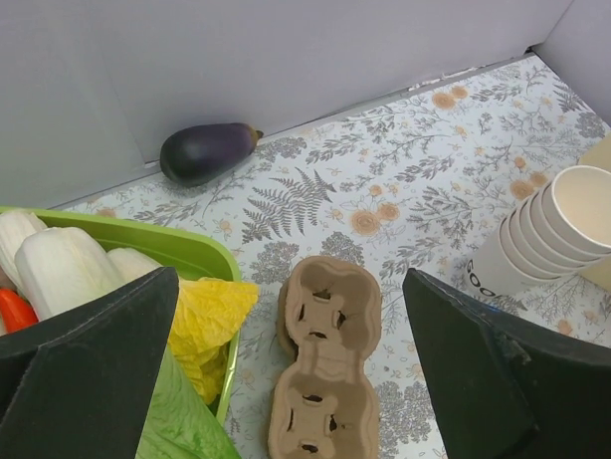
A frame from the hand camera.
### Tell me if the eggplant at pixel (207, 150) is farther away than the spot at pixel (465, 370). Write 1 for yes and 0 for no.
1

